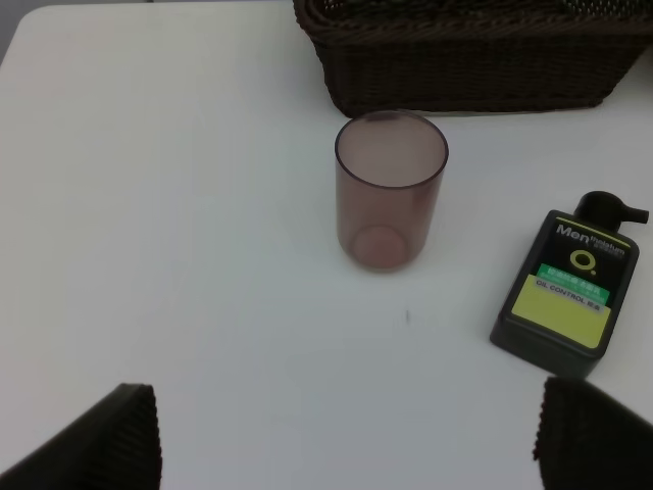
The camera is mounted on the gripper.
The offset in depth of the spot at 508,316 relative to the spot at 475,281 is -5.9 centimetres.
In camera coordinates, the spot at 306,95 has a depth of 57.5 centimetres.
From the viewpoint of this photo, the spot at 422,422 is 38.2 centimetres away.
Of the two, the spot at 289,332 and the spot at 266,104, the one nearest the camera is the spot at 289,332.
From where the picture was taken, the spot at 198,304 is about 43.5 centimetres away.
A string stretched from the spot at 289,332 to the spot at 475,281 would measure 13.9 centimetres.
